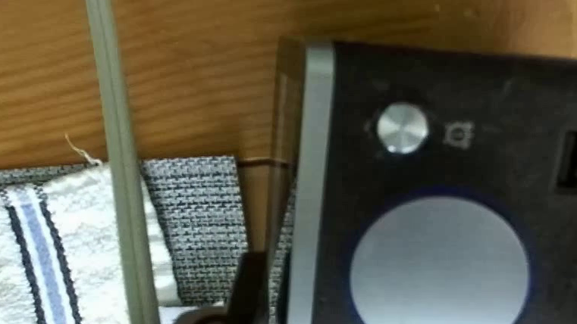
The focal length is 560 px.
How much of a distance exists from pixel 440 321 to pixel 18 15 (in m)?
0.165

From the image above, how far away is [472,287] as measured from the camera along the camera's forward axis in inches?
4.86

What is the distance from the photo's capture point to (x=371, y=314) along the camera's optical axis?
0.415 ft

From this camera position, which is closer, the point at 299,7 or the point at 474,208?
the point at 474,208

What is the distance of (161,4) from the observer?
0.185 metres

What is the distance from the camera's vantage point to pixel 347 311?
0.127 m

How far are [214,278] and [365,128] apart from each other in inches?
4.37

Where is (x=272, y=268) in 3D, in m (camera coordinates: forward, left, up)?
(0.151, 0.004, -0.029)

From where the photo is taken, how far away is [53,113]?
7.81 inches

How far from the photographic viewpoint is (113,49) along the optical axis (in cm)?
18.0

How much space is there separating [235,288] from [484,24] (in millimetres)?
111

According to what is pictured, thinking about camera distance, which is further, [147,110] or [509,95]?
[147,110]

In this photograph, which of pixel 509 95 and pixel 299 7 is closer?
pixel 509 95

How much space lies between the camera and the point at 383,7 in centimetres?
17.5

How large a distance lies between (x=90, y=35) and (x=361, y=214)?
119 millimetres

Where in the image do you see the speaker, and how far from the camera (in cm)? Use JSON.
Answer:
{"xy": [463, 115], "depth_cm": 11.6}

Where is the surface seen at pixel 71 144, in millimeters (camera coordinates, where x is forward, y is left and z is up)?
(193, 73, 6)

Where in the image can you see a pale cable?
(118,153)

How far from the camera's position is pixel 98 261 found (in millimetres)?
207
